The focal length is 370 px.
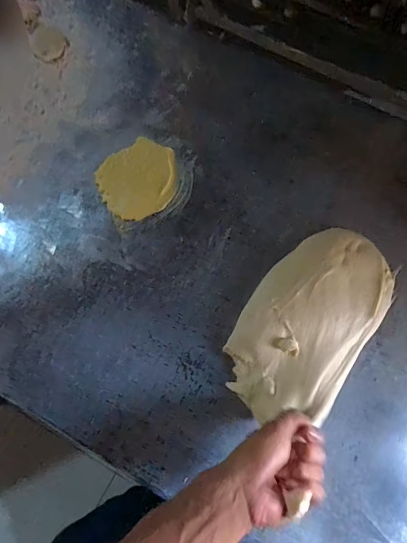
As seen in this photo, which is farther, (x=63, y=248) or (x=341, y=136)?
(x=341, y=136)

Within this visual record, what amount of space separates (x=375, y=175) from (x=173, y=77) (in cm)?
35.6

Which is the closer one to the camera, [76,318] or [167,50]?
[76,318]

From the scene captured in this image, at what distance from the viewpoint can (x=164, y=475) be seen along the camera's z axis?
0.429 metres

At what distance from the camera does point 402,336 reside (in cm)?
48.0

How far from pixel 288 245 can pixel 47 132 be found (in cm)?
40.6

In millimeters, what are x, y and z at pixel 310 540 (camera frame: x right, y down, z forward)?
(117, 295, 410)

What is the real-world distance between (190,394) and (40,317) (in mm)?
213

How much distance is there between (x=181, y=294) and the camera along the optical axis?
0.488 metres

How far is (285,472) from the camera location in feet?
1.131

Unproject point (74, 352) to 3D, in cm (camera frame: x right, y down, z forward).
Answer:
(-16.0, 10.0, 46.1)

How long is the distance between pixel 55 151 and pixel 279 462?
51.0 centimetres

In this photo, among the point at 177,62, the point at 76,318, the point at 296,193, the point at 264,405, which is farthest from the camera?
the point at 177,62

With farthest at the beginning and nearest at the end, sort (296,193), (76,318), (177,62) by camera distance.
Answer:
(177,62)
(296,193)
(76,318)

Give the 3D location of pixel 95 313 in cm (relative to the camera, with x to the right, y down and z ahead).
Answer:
(-13.8, 5.3, 47.5)

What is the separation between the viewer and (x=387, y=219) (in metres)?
0.545

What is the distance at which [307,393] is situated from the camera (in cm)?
41.9

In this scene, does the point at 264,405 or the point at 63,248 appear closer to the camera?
the point at 264,405

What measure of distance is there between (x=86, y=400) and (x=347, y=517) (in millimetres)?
325

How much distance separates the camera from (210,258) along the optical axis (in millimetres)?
505

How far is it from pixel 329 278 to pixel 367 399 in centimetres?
15.4

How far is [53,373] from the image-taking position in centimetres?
45.3

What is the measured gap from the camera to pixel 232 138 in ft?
1.873
